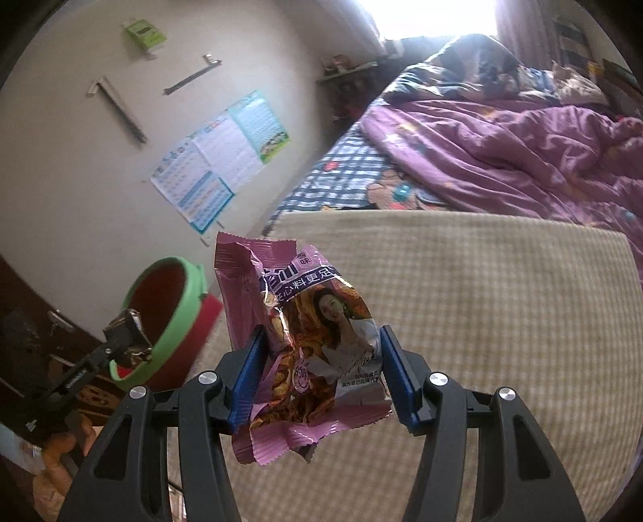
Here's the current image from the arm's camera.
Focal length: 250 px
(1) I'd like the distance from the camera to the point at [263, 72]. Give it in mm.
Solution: approximately 1584 millimeters
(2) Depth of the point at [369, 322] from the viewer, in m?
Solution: approximately 0.103 meters
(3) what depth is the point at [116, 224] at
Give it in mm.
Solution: approximately 1059 millimeters
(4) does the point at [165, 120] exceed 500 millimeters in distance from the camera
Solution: yes
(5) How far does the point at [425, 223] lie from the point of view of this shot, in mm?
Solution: approximately 271 millimeters
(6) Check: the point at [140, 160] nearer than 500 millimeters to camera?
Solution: no
